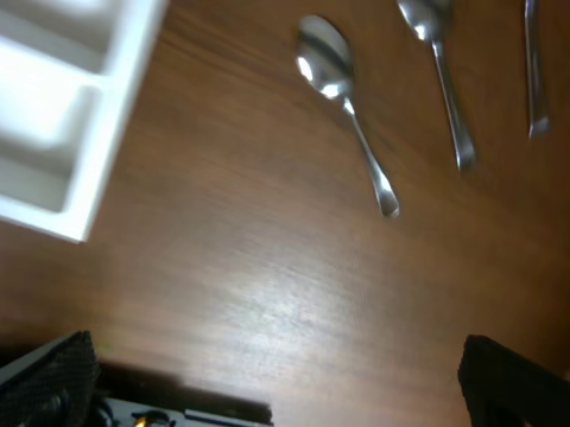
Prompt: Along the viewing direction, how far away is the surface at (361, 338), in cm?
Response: Approx. 42.9 cm

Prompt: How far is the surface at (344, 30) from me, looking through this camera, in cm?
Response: Approx. 31.3 cm

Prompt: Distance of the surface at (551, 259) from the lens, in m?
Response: Approx. 0.441 m

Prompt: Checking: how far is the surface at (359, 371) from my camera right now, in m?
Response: Approx. 0.446 m

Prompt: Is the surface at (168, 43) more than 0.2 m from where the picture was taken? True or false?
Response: True

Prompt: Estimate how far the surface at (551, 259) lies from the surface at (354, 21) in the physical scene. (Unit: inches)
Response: Approx. 13.6 in

